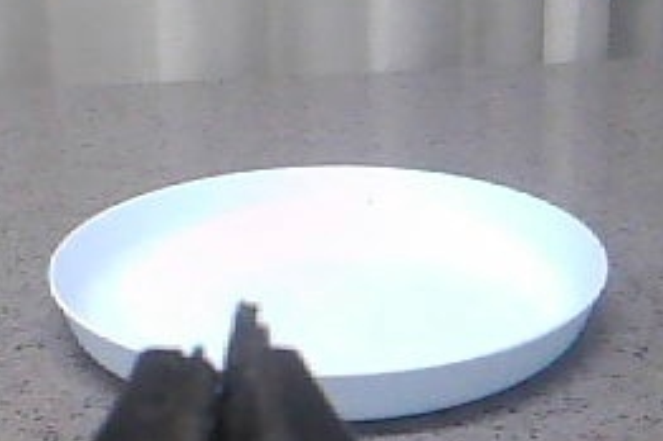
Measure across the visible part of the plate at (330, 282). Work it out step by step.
True size ≈ 17.6 cm
Opposite edges: (48, 274), (596, 309)
Apparent size = √((596 - 48)² + (309 - 274)²) = 549 px
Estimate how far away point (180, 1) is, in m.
0.747
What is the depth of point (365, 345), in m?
0.394
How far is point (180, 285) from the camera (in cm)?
44.9
